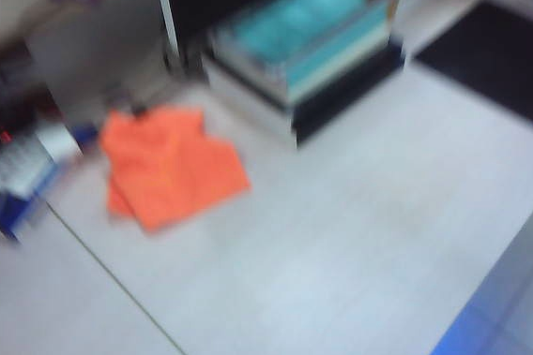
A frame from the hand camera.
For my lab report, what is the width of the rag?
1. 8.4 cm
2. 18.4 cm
2
